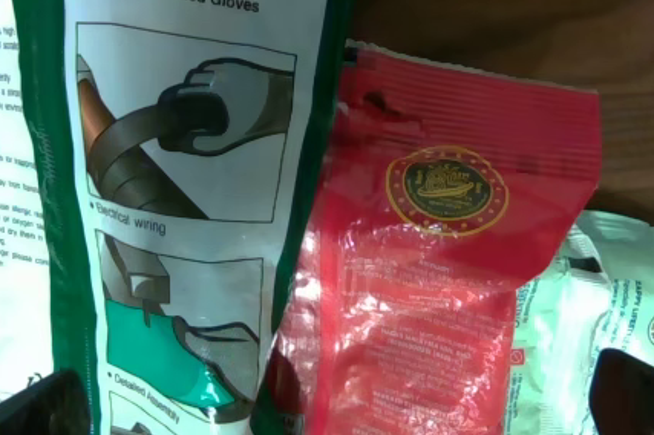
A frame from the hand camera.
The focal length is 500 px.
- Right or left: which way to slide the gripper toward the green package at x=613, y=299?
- right
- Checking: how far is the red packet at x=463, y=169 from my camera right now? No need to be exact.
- 12 centimetres
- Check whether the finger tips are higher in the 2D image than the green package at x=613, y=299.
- no
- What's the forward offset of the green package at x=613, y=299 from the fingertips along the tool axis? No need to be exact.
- 5 centimetres
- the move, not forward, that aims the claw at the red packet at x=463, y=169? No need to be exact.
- 3 centimetres right and 3 centimetres up
